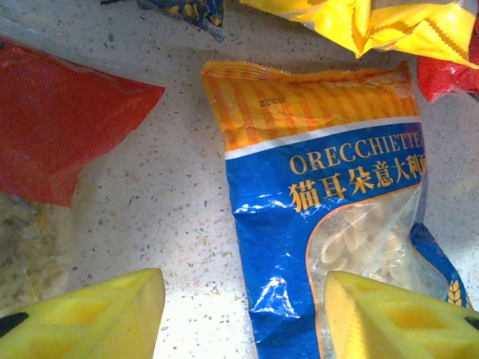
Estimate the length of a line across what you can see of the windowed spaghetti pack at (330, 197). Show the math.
Real size ≈ 13.9 cm
Opposite edges: (234, 217), (426, 178)
Size in the image = sqrt((426 - 234)^2 + (217 - 178)^2) = 196 px
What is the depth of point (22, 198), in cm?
12.4
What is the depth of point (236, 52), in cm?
22.1
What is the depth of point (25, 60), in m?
0.133
